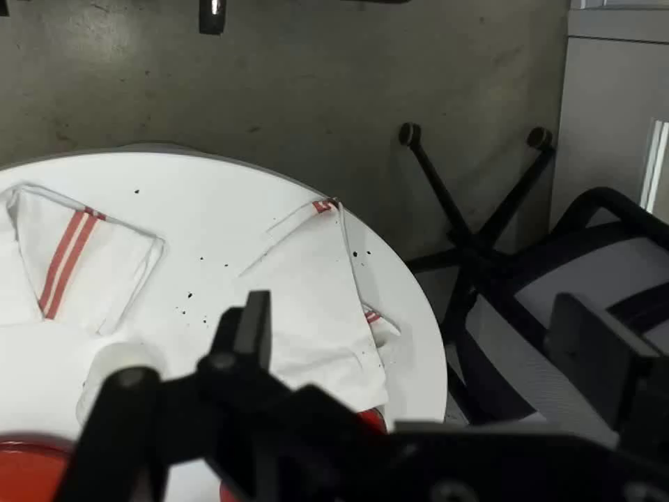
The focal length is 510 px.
- need distance the office chair at column 526, row 364 to pixel column 566, row 331
Give it in mm. Reply in plain English.
- Just about 776 mm.
